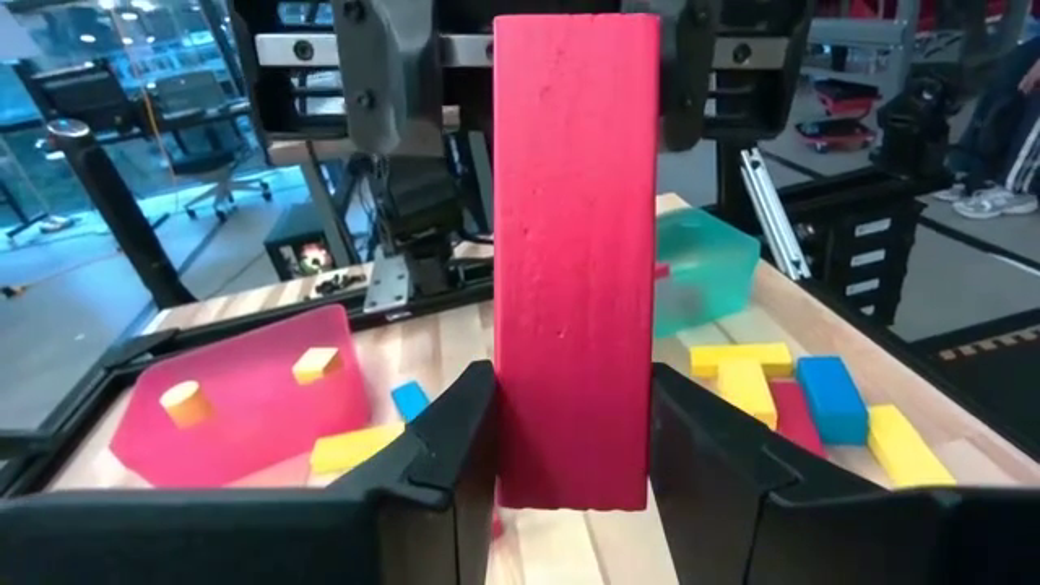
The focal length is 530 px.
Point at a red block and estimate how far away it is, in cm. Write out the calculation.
Position in the image: (576, 62)
Opposite edges: (496, 262), (654, 262)
Size in pixels = 654 - 496 = 158 px
Real size ≈ 2.9 cm
Distance = focal length · real size / size in pixels = 530 · 2.9 / 158 = 9.7 cm
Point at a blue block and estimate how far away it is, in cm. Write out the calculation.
Position in the image: (832, 395)
Opposite edges: (816, 356), (852, 444)
Size in pixels = √((852 - 816)² + (444 - 356)²) = 95 px
Real size ≈ 6.5 cm
Distance = focal length · real size / size in pixels = 530 · 6.5 / 95 = 36.3 cm
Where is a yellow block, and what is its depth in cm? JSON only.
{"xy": [907, 460], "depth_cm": 31.6}
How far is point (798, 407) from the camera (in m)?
0.366
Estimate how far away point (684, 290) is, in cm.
46.4
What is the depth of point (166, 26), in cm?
338.4
